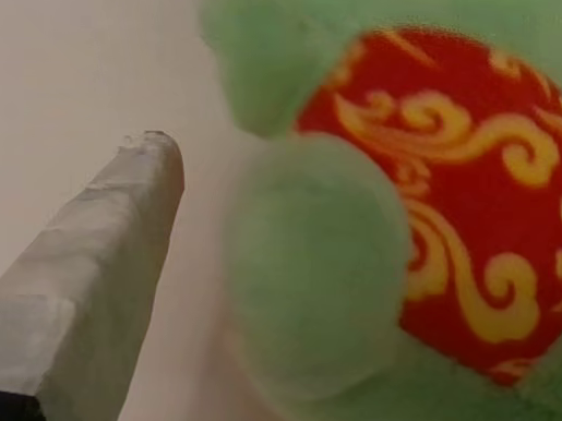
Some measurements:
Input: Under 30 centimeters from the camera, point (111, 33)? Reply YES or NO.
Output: YES.
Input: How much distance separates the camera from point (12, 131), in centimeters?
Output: 22.4 centimeters.
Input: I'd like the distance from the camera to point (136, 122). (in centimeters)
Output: 23.0 centimeters.
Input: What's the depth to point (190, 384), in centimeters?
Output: 17.7 centimeters.
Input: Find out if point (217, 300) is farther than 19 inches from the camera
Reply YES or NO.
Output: NO.
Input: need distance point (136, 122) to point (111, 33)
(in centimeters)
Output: 4.6 centimeters.
